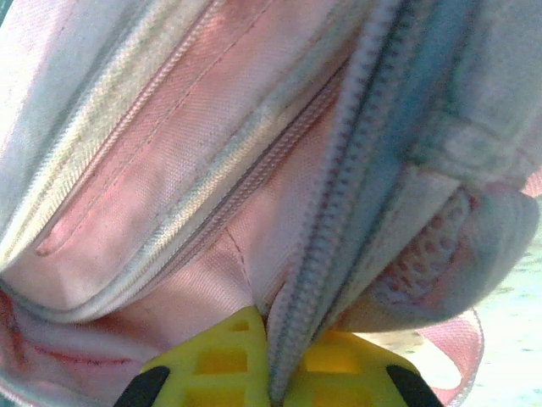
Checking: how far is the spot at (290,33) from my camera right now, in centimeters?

It's 8.7cm away.

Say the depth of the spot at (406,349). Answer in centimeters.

The camera is 14.4cm from the spot at (406,349).

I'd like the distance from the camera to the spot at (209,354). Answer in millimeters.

It's about 71mm away.

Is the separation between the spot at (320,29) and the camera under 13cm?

yes

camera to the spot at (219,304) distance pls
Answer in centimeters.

It's roughly 12.0cm from the lens.

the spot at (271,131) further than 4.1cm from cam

yes

